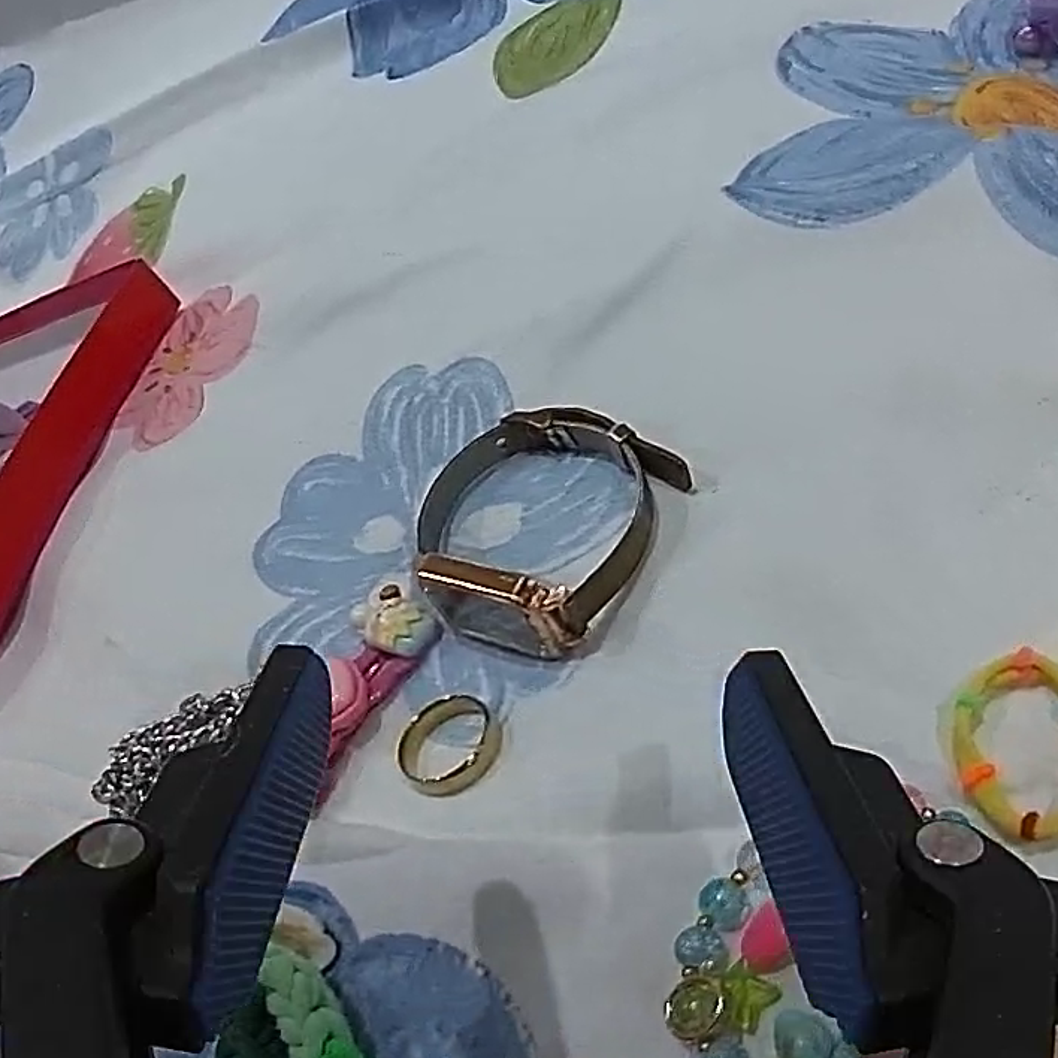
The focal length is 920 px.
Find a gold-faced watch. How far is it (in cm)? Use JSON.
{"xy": [519, 614], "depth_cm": 19.1}
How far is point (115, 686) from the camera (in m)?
0.243
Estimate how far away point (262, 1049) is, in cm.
13.9
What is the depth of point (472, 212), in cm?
30.1
